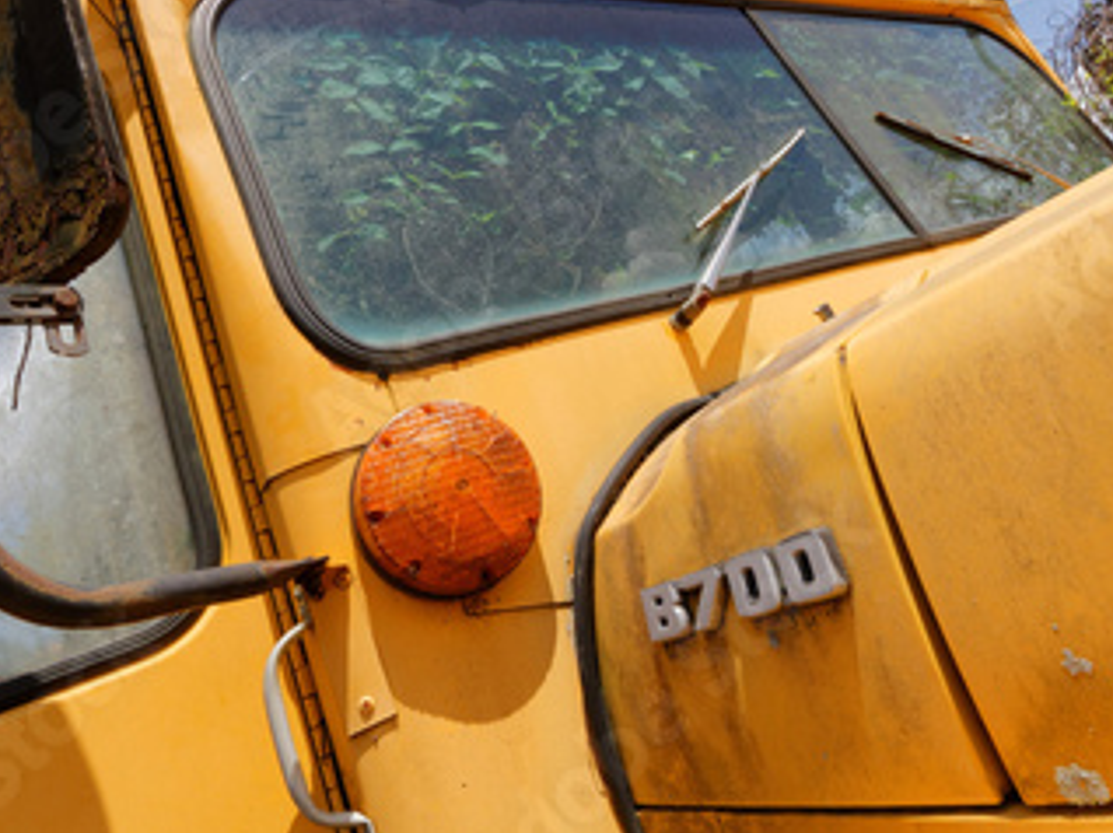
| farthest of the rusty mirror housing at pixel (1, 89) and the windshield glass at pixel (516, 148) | The windshield glass |
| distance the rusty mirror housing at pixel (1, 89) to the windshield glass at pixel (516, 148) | 0.81 meters |
